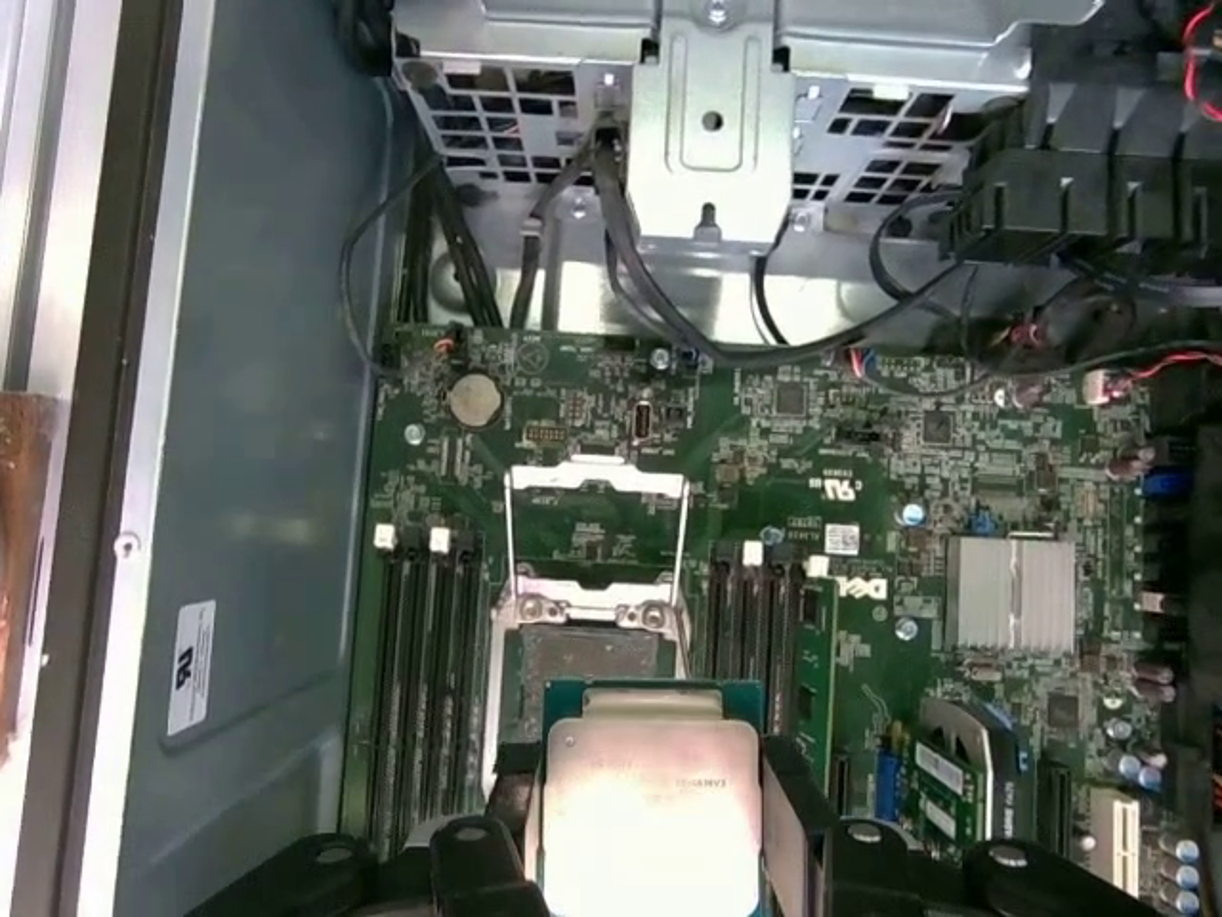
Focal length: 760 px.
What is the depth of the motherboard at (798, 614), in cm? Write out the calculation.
Physical size ≈ 30.1 cm
Opposite edges: (359, 585), (1142, 638)
Apparent size = √((1142 - 359)² + (638 - 585)²) = 785 px
Depth = focal length × physical size / apparent size = 760 × 30.1 / 785 = 29.1 cm
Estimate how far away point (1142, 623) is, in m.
0.288
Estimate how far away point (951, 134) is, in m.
0.252
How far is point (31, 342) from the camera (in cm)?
32.3
